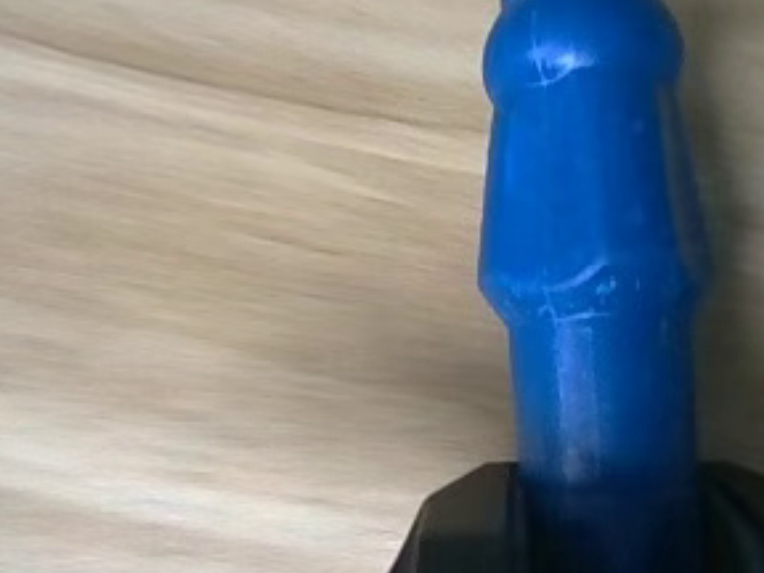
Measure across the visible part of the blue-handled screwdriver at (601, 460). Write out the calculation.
Physical size ≈ 1.5 cm
Edges: (517, 464), (695, 456)
Size in pixels = √((695 − 517)² + (464 − 456)²) = 178 px
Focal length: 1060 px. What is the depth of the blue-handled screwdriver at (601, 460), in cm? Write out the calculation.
Depth = focal length × physical size ÷ size in pixels = 1060 × 1.5 ÷ 178 = 8.9 cm
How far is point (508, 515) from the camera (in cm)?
8.4
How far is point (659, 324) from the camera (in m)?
0.089
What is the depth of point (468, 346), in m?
0.115
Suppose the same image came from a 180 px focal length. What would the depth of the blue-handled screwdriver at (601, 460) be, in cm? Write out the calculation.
Depth = focal length × physical size ÷ size in pixels = 180 × 1.5 ÷ 178 = 1.5 cm
